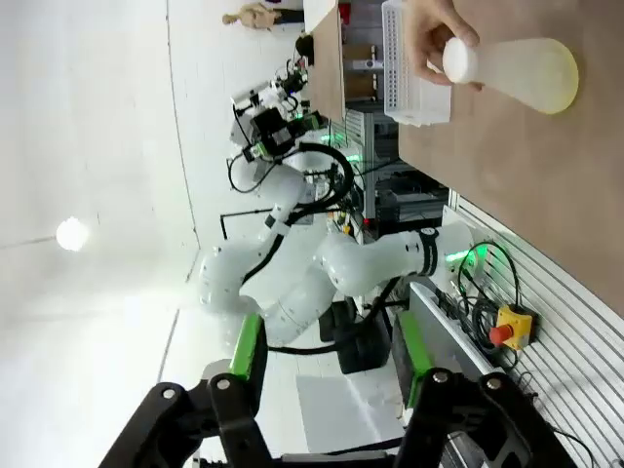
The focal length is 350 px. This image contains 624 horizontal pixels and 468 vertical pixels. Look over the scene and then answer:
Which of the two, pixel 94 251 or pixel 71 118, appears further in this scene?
pixel 94 251

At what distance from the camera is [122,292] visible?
3.49 meters

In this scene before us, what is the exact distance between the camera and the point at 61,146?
3411 mm

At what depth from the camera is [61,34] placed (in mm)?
2858

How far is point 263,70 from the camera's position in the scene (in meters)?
3.60

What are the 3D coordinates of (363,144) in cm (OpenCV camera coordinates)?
(26.8, -51.0, 186.9)

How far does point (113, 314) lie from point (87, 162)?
1863 mm

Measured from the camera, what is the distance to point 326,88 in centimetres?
200.5

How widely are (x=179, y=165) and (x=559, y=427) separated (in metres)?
4.10

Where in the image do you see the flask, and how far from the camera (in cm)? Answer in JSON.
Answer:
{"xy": [526, 73], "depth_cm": 32.2}

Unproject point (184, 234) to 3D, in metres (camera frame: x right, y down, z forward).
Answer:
(-1.602, -0.048, 4.185)

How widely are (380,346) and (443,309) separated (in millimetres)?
1737

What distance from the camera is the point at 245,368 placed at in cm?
10.9

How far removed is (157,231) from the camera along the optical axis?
13.393 feet

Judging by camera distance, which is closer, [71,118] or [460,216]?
[460,216]

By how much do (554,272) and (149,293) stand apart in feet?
12.24

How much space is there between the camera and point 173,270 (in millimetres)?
3957
